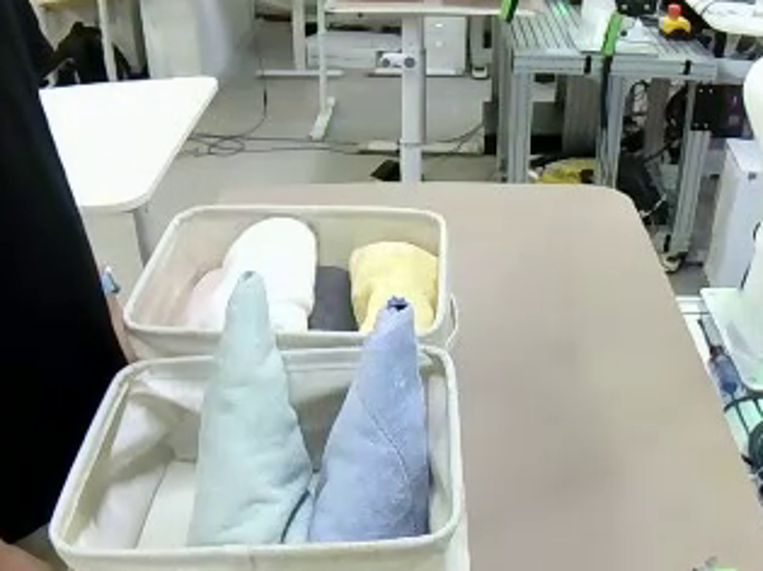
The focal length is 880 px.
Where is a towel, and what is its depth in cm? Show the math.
Location: (386, 269)
Edge pixels: (352, 287), (437, 287)
Size in pixels = 437 - 352 = 85 px
Real size ~ 8.3 cm
Depth = focal length * real size / size in pixels = 880 * 8.3 / 85 = 85.9 cm
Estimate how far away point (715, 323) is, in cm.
120.5
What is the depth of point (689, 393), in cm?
86.8
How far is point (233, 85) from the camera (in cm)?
430.9
